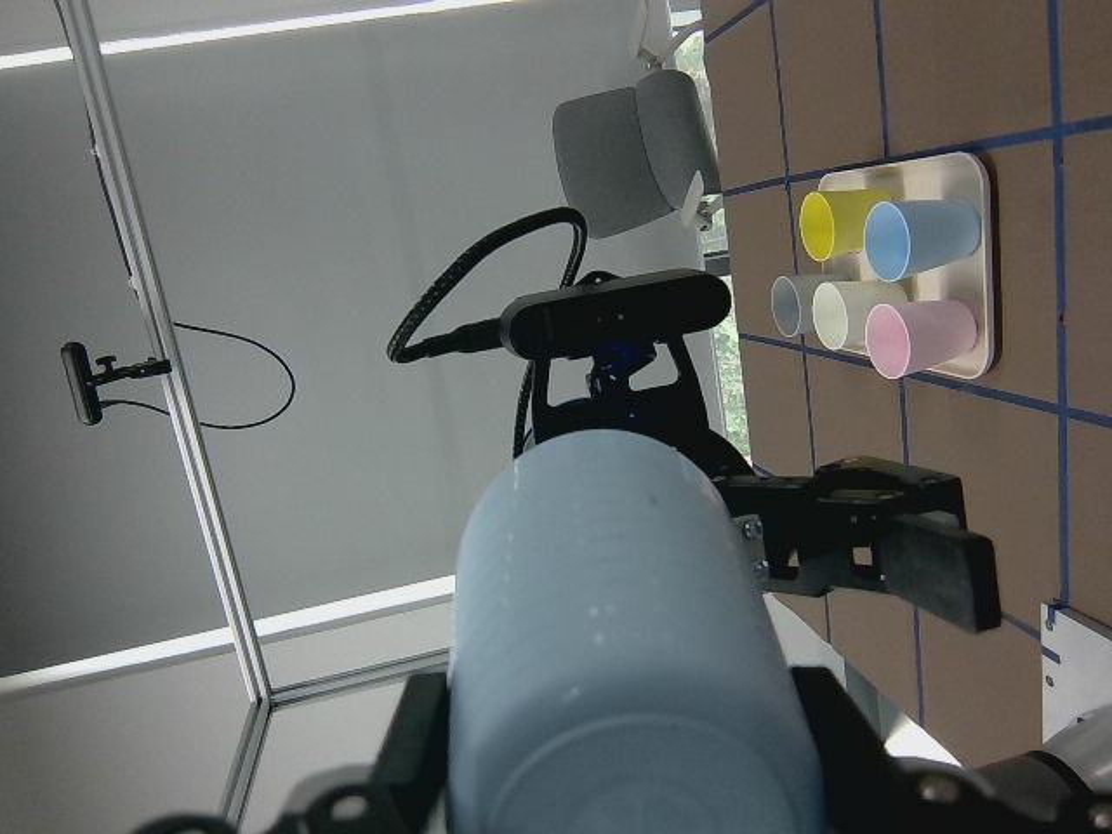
The camera sees the cup seen at 913,235 at a depth of 739 mm.
The cup seen at 913,235 is approximately 65 mm in width.
